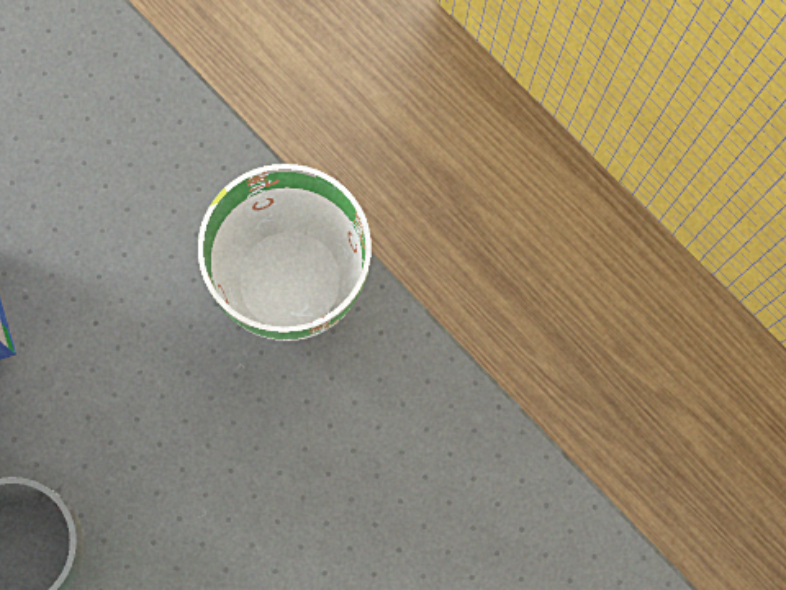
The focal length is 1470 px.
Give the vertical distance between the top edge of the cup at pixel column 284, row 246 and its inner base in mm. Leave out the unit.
53
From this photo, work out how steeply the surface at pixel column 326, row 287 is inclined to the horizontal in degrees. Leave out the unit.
0
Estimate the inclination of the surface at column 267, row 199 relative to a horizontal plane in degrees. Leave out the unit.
80
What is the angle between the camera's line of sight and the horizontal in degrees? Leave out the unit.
77
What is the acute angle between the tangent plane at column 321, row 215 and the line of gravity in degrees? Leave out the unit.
14
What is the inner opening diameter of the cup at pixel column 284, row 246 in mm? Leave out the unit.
59
